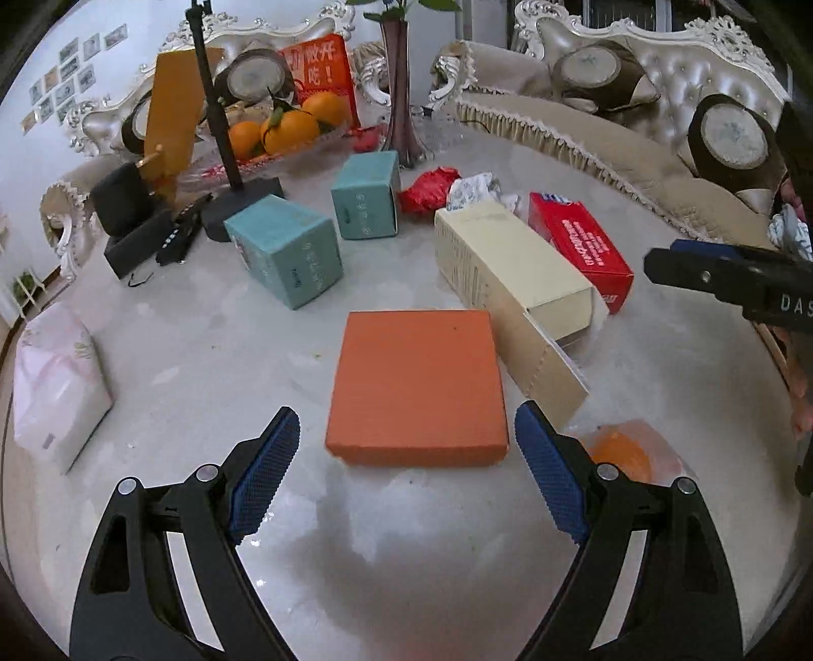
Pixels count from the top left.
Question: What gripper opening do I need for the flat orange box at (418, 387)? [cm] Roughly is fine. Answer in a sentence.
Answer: A gripper closing on the flat orange box at (418, 387) needs an opening of about 7 cm.

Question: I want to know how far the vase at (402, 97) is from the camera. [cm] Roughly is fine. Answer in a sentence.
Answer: The vase at (402, 97) has a depth from the camera of 30 cm.

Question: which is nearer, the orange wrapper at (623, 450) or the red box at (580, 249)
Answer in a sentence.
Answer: Between the red box at (580, 249) and the orange wrapper at (623, 450), the nearer to the camera turns out to be the orange wrapper.

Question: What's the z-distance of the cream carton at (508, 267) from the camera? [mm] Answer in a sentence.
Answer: The depth of the cream carton at (508, 267) is 143 mm.

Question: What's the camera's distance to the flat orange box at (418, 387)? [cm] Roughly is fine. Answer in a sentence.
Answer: From the viewpoint of this photo, the flat orange box at (418, 387) is 13 cm away.

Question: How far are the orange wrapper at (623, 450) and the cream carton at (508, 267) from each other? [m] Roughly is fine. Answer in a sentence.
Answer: In the real scene, the orange wrapper at (623, 450) and the cream carton at (508, 267) are separated by 0.10 m, point to point.

